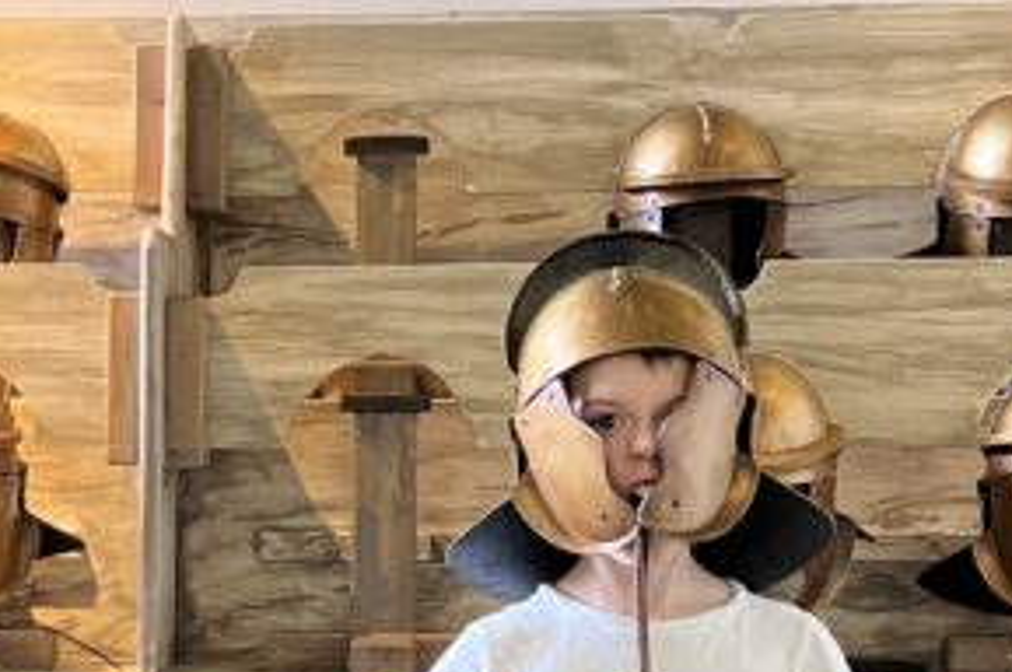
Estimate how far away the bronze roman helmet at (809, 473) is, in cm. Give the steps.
Endpoints: (773, 354), (821, 610)
True size ≈ 26.3 cm
Size in pixels = sqrt((821 - 773)^2 + (610 - 354)^2) = 260 px
Focal length ≈ 3080 px
Distance = focal length * true size / size in pixels = 3080 * 26.3 / 260 = 311.6 cm
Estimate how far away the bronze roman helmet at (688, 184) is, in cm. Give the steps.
Endpoints: (620, 157), (784, 239)
True size ≈ 19.6 cm
Size in pixels = sqrt((784 - 620)^2 + (239 - 157)^2) = 183 px
Distance = focal length * true size / size in pixels = 3080 * 19.6 / 183 = 329.9 cm
